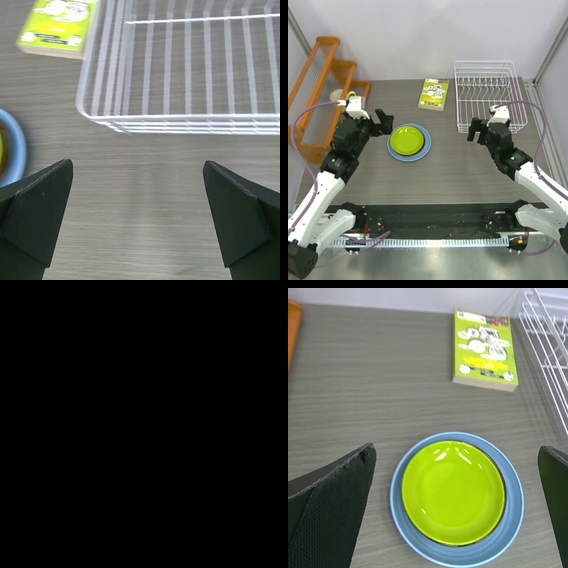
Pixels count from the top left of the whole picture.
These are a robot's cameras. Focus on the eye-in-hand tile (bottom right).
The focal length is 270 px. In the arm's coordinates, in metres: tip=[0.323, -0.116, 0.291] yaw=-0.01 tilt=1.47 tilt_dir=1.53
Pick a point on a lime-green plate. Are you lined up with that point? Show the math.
Lime-green plate: at (453, 492)
Spot straight below the gripper: (411, 535)
Error right in the picture ≈ 0.055 m
Error up in the picture ≈ 0.063 m
Picture right, in the arm's axes = (cos(yaw), sin(yaw)) = (cos(-0.01), sin(-0.01)) = (1.000, -0.010)
Picture up, in the arm's axes = (-sin(yaw), cos(yaw)) = (0.010, 1.000)
Move = error right · picture right + error up · picture up = 0.055 · (1.000, -0.010) + 0.063 · (0.010, 1.000) = (0.056, 0.062) m
Target = tip + move = (0.323, -0.116) + (0.056, 0.062) = (0.379, -0.054) m
Length of the move = √(0.056² + 0.062²) = 0.084 m
Lined up (within 0.02 m)? 0.084 ≥ 0.02, so no
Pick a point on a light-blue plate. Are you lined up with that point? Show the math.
Light-blue plate: at (451, 559)
Spot straight below the gripper: (411, 535)
Error right in the picture ≈ 0.055 m
Error up in the picture ≈ -0.026 m
Picture right, in the arm's axes = (cos(yaw), sin(yaw)) = (cos(-0.01), sin(-0.01)) = (1.000, -0.010)
Picture up, in the arm's axes = (-sin(yaw), cos(yaw)) = (0.010, 1.000)
Move = error right · picture right + error up · picture up = 0.055 · (1.000, -0.010) + (-0.026) · (0.010, 1.000) = (0.055, -0.027) m
Target = tip + move = (0.323, -0.116) + (0.055, -0.027) = (0.378, -0.143) m
Length of the move = √(0.055² + (-0.027)²) = 0.061 m
Lined up (within 0.02 m)? 0.061 ≥ 0.02, so no
